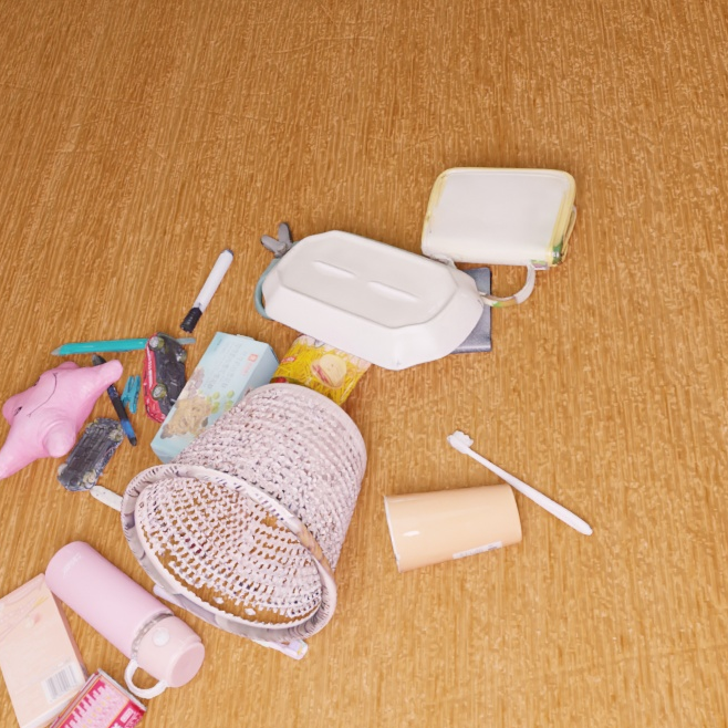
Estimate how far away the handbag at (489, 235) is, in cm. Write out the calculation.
Edges: (421, 237), (569, 237)
Actual span: about 17.2 cm
Apparent span = 569 - 421 = 148 px
Focal length: about 1020 px
Distance = focal length * actual span / apparent span = 1020 * 17.2 / 148 = 118.5 cm
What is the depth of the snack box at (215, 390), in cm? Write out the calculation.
Edges: (245, 335), (166, 462)
Actual span: about 17.5 cm
Apparent span = sqrt((245 - 166)^2 + (462 - 335)^2) = 150 px
Distance = focal length * actual span / apparent span = 1020 * 17.5 / 150 = 119.0 cm
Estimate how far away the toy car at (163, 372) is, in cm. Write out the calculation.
Edges: (162, 332), (159, 423)
Actual span: about 11.1 cm
Apparent span = sqrt((162 - 159)^2 + (423 - 332)^2) = 91 px
Distance = focal length * actual span / apparent span = 1020 * 11.1 / 91 = 124.4 cm
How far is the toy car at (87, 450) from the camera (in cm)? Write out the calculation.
Edges: (115, 419), (68, 490)
Actual span: about 10.2 cm
Apparent span = sqrt((115 - 68)^2 + (490 - 419)^2) = 85 px
Distance = focal length * actual span / apparent span = 1020 * 10.2 / 85 = 122.4 cm
